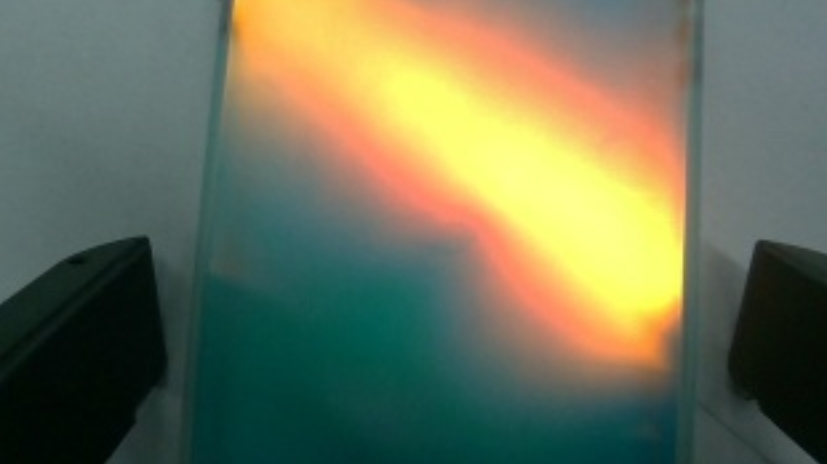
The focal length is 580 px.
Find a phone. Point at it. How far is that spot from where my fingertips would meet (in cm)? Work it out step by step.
Where the fingertips would meet: at (437, 265), depth ≈ 11.2 cm
Phone: at (454, 244), depth ≈ 9.5 cm
Forward = object depth - fingertip depth = 9.5 - 11.2 = -1.7 cm
Right of the fingertips ≈ 0.2 cm
Down from the fingertips ≈ -0.4 cm
Distance = √(forward² + right² + down²) = √((-1.7)² + 0.2² + (-0.4)²) = 1.8 cm
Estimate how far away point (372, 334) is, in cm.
9.3
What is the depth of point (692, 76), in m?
0.098
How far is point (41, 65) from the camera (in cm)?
9.9
